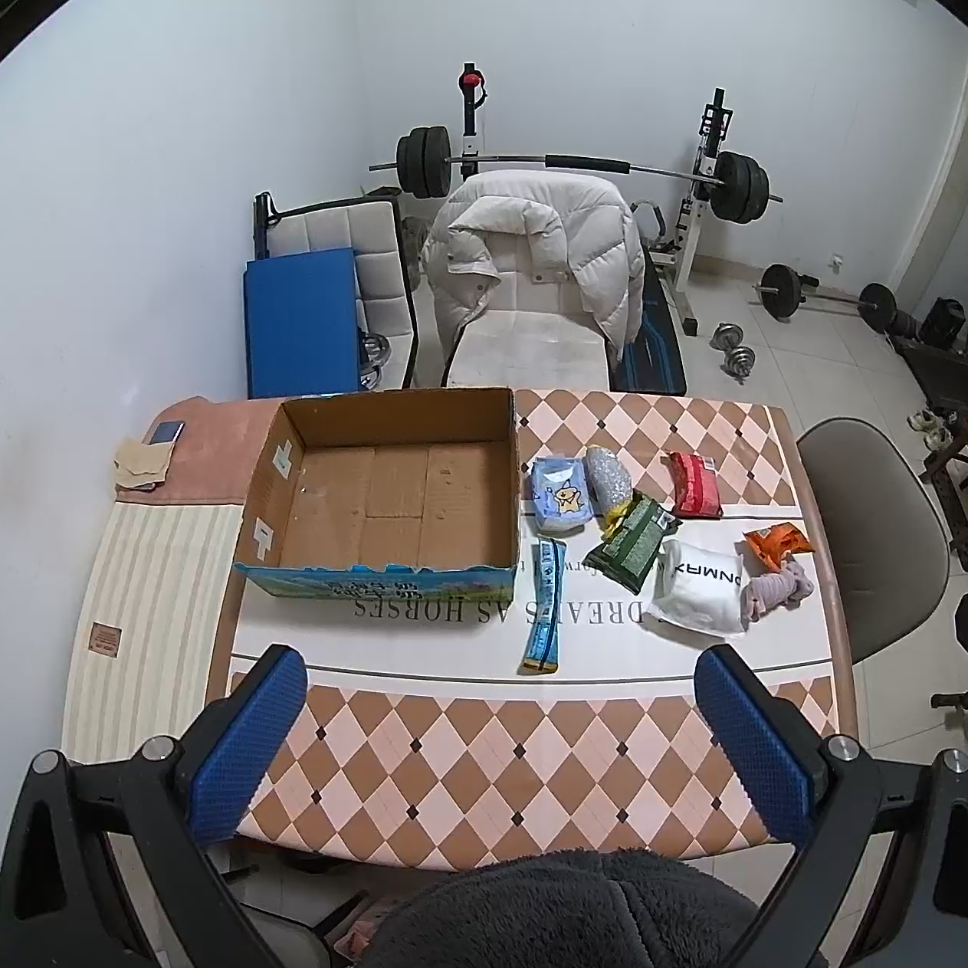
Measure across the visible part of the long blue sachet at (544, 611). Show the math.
Actual size ≈ 16.7 cm
Edge pixels: (538, 674), (552, 540)
Apparent size = √((552 - 538)² + (674 - 540)²) = 135 px
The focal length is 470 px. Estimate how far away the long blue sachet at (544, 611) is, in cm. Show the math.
Depth = focal length × actual size / apparent size = 470 × 16.7 / 135 = 58.1 cm
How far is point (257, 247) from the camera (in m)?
0.999
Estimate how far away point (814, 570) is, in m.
0.572
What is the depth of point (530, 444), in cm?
68.0
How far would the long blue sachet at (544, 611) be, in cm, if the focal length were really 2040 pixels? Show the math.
Depth = focal length × actual size / apparent size = 2040 × 16.7 / 135 = 252.4 cm
